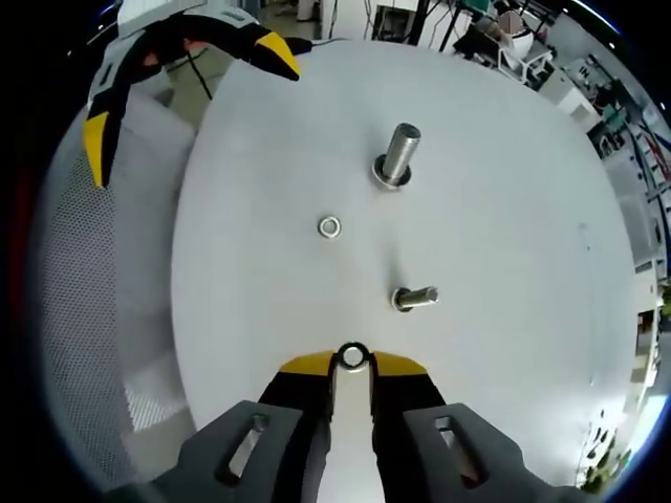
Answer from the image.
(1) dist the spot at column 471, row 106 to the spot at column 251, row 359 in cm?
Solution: About 43.1 cm apart.
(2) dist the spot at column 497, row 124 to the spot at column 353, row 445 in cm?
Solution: About 45.3 cm apart.
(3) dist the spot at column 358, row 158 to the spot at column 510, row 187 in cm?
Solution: About 19.4 cm apart.
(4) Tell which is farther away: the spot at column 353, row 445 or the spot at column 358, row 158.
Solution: The spot at column 358, row 158.
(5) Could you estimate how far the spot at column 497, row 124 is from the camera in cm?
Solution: About 24.5 cm.
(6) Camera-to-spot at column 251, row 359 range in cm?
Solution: That's 15.3 cm.
